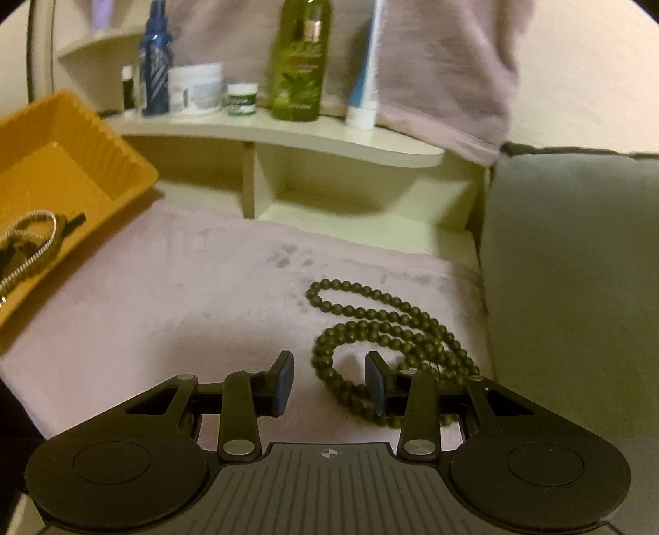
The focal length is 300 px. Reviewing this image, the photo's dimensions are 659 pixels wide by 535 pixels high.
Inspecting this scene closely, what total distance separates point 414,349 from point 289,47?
0.869ft

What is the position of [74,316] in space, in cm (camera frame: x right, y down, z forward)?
(-19.6, 2.5, 17.7)

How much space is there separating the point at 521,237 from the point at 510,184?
2.44 inches

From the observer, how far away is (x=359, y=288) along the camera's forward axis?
0.232m

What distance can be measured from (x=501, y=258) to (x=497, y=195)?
0.067 metres

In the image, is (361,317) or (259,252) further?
(259,252)

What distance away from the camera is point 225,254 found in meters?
0.250

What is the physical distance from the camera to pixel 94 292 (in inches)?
7.80

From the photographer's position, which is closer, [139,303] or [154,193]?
[139,303]

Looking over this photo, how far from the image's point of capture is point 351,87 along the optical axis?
0.255m

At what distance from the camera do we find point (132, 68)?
0.258 metres

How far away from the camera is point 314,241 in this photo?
27.6 centimetres

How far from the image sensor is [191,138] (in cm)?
33.8

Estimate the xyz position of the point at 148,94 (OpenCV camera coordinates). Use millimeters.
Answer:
(-205, -215, 255)

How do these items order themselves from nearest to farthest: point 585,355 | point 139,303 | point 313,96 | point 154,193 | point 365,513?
point 365,513
point 585,355
point 139,303
point 313,96
point 154,193

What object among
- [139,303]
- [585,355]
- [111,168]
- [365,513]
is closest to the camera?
[365,513]

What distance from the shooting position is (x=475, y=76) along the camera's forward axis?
211 millimetres

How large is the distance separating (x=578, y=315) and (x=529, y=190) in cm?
11.2

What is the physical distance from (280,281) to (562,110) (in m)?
0.356

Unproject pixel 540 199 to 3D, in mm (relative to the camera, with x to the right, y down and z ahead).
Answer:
(148, -59, 172)

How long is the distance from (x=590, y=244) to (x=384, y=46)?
0.240m

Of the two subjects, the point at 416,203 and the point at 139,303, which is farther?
the point at 416,203

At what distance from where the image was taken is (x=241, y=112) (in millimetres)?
262
